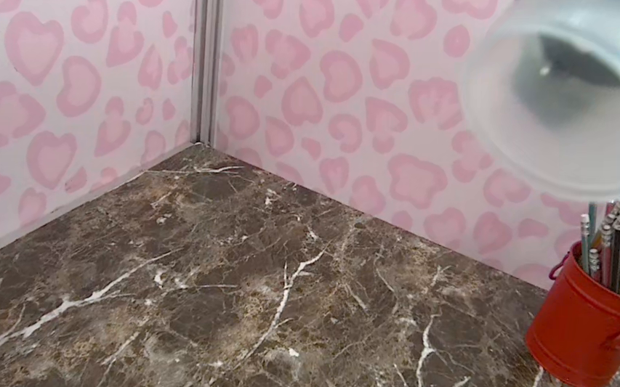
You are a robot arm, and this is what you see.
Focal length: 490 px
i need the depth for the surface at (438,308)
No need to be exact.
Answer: 0.58 metres
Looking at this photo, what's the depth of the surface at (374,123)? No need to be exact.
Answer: 0.75 metres
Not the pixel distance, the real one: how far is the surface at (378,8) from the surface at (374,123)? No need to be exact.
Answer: 0.15 metres
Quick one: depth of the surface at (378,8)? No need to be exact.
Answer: 0.69 metres
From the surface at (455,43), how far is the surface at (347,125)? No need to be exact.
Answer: 0.19 metres
